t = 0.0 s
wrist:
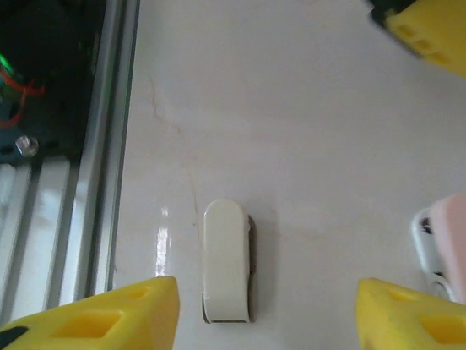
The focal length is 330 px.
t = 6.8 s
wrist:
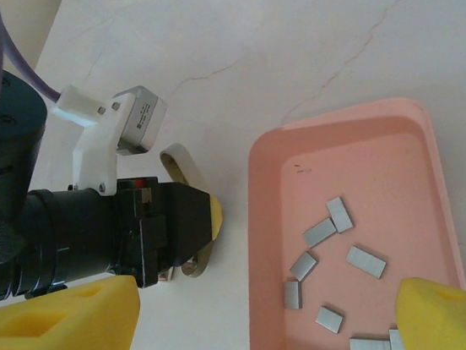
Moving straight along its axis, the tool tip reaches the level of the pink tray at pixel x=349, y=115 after 16.1 cm.
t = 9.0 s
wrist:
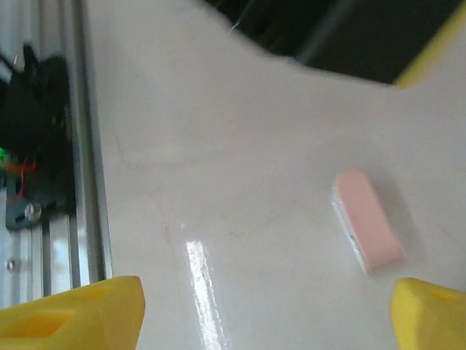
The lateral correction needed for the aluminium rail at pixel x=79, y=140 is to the left.
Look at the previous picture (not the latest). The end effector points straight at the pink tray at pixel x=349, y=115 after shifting 5.9 cm to the right and 0.4 cm up.
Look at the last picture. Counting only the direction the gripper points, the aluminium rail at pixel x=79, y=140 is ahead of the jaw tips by 24.0 cm.
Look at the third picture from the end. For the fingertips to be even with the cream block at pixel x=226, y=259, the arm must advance 6.9 cm.
